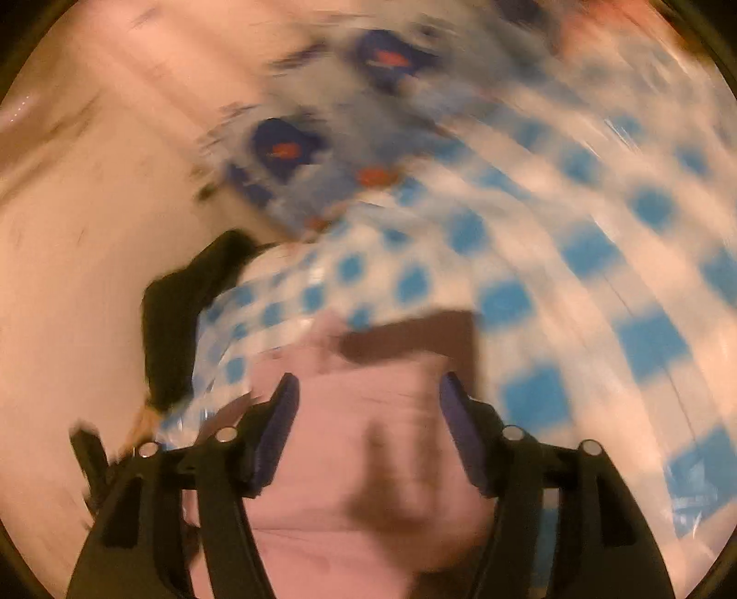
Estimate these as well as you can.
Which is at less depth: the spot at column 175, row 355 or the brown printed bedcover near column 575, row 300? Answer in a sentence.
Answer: No brown printed bedcover in view, so I can't say.
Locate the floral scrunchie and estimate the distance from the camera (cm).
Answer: I can't answer that: there isn't a floral scrunchie in the photo.
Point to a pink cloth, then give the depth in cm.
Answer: column 368, row 414, 25.4 cm
